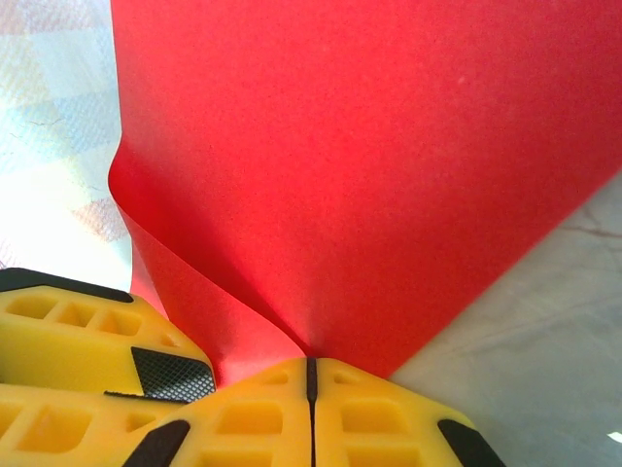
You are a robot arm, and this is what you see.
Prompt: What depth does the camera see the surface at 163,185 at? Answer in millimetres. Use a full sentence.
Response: The depth of the surface at 163,185 is 104 millimeters.

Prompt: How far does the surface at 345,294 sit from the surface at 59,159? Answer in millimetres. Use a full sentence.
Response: The vector from the surface at 59,159 to the surface at 345,294 has a length of 143 millimeters.

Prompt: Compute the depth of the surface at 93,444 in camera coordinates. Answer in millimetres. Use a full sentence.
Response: The range from the camera to the surface at 93,444 is 71 millimeters.

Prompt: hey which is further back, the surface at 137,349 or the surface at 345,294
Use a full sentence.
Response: Comparing the surface at 137,349 with the surface at 345,294, the object at greater depth is the surface at 137,349.

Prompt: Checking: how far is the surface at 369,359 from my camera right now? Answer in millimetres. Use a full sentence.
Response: Measured from the camera, the surface at 369,359 is 79 millimeters away.

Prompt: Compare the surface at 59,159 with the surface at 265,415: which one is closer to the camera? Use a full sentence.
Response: In the comparison between the surface at 59,159 and the surface at 265,415, the closer to the camera is the surface at 265,415.

